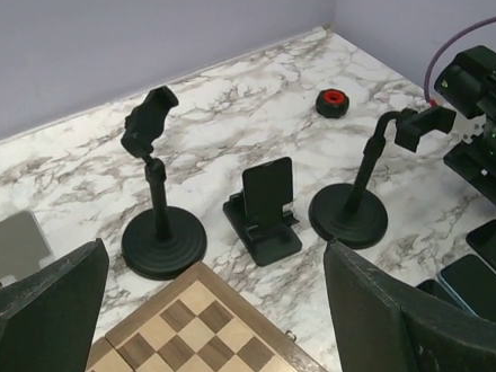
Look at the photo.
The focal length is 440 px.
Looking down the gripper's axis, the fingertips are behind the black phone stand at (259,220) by 10.3 inches.
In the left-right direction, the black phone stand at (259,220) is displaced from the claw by 1.6 inches to the right.
